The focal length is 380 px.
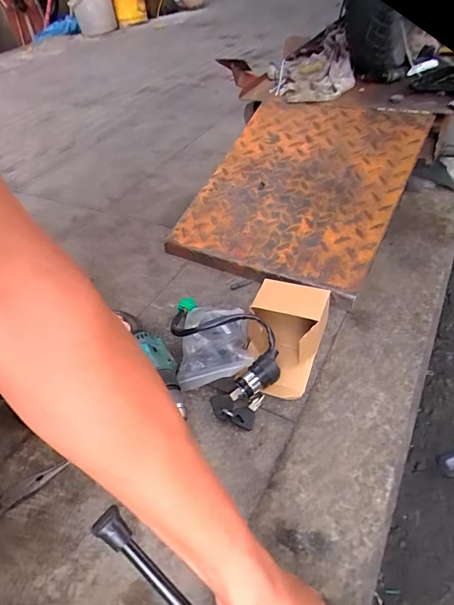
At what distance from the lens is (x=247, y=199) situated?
0.72 m

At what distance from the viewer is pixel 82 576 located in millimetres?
376

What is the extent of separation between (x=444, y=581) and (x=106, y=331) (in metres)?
0.42

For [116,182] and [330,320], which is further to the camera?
[116,182]

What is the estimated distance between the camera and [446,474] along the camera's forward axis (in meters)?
0.44

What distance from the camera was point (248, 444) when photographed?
1.488 ft

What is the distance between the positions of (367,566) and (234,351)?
0.869 ft

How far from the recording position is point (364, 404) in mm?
473

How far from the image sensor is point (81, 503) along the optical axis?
0.42 m

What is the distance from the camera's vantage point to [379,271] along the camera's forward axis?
64.5 cm

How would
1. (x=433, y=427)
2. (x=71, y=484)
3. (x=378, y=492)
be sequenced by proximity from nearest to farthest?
(x=378, y=492)
(x=71, y=484)
(x=433, y=427)

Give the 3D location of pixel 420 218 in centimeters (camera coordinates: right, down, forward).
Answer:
(39.1, -17.0, 77.0)

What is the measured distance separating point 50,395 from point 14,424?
36.7 cm

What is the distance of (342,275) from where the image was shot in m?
0.59

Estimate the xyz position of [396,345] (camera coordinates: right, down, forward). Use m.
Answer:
(0.236, 0.060, 0.532)

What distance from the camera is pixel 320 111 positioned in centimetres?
80.4

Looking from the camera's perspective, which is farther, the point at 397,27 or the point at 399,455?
the point at 397,27

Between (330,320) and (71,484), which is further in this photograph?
(330,320)

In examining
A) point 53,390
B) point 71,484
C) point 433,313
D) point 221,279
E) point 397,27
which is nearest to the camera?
point 53,390

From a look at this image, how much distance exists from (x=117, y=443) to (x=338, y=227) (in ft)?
1.77

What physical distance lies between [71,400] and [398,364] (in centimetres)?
43.6

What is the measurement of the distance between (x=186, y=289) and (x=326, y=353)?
0.26 meters

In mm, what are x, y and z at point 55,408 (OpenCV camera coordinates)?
(-92, 57, 205)
